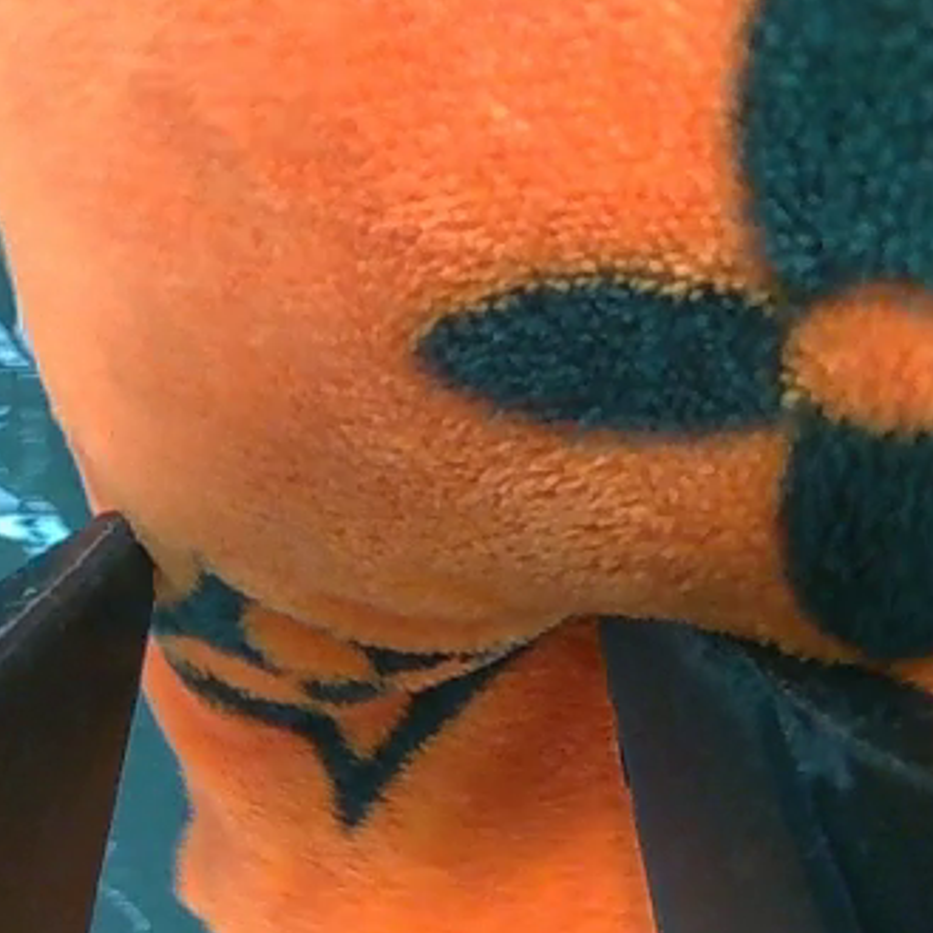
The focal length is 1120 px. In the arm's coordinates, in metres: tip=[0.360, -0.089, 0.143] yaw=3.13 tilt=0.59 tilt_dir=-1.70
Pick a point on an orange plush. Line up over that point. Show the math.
Orange plush: at (690, 160)
Spot straight below the gripper: (368, 534)
Error right in the picture ~ 0.025 m
Error up in the picture ~ 0.052 m
Picture right, in the arm's axes = (cos(yaw), sin(yaw)) = (cos(3.13), sin(3.13)) = (-1.000, 0.012)
Picture up, in the arm's axes = (-sin(yaw), cos(yaw)) = (-0.012, -1.000)
Move = error right * picture right + error up * picture up = 0.025 * (-1.000, 0.012) + 0.052 * (-0.012, -1.000) = (-0.026, -0.052) m
Goal = tip + move = (0.360, -0.089) + (-0.026, -0.052) = (0.334, -0.141) m
Distance to move = sqrt((-0.026)**2 + (-0.052)**2) = 0.058 m
Lined up before the move (within 0.02 m)? 0.058 >= 0.02, so no
